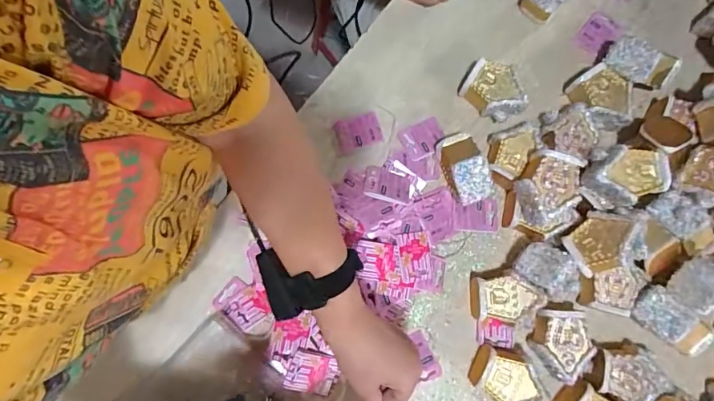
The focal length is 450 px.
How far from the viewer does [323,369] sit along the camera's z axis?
1.786ft

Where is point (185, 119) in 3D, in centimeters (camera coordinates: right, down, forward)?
(-10.8, -5.1, 28.8)

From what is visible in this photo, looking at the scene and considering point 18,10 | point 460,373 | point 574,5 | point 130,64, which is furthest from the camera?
point 574,5

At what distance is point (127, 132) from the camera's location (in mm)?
262

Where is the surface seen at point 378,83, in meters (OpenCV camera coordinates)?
(0.030, -0.162, 0.626)

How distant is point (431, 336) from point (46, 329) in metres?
0.421

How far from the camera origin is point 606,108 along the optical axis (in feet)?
1.869

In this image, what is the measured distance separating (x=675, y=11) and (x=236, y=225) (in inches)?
26.37

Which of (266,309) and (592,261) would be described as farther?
(266,309)

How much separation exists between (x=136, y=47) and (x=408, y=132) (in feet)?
1.387

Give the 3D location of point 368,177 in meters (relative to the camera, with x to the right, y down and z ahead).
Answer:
(0.015, -0.029, 0.581)

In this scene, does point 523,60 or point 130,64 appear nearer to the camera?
point 130,64

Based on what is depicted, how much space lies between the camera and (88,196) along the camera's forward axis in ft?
0.799

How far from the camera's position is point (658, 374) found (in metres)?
0.522

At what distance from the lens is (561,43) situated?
2.078 ft

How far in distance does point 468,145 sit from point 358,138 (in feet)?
0.475

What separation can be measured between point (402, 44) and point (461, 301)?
1.190ft

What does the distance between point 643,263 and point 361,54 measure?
1.466 feet

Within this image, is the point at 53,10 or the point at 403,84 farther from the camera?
the point at 403,84

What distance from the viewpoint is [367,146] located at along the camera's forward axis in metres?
0.608

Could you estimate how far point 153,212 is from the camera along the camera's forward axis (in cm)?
32.6

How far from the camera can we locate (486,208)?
59.0 cm

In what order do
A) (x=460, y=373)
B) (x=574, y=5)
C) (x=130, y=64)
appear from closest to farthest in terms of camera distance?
1. (x=130, y=64)
2. (x=460, y=373)
3. (x=574, y=5)
